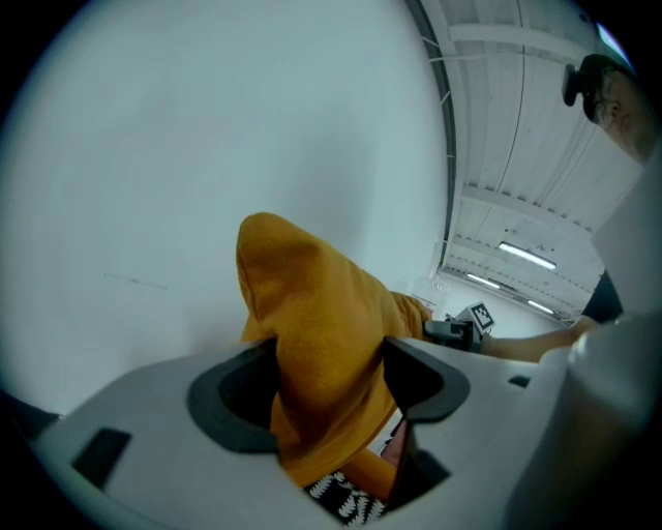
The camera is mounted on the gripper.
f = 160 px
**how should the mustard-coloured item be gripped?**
gently, by a fold of fabric

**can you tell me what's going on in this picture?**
a white gripper with black fingertips is around a soft mustard-coloured fabric item, with a person at the right and a big pale wall behind.

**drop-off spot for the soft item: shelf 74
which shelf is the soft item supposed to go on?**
shelf 74

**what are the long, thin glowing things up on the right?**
they're strip lights on the ceiling.

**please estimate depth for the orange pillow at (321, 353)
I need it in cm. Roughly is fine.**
7 cm

